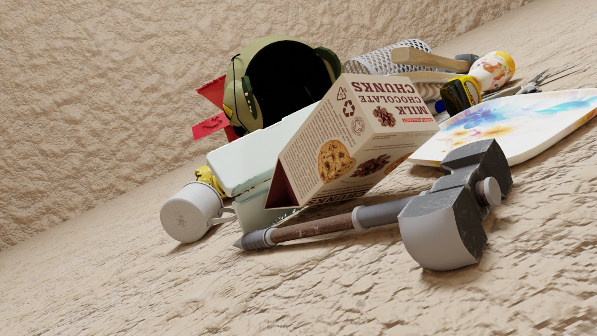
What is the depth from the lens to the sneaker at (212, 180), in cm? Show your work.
Edges: (201, 166), (224, 198)
Physical span parallel to the image plane ≈ 7.9 cm
Span in the image = √((224 - 201)² + (198 - 166)²) = 39 px
Focal length ≈ 430 px
Distance from the camera = focal length · physical span / span in the image = 430 · 7.9 / 39 = 87.1 cm
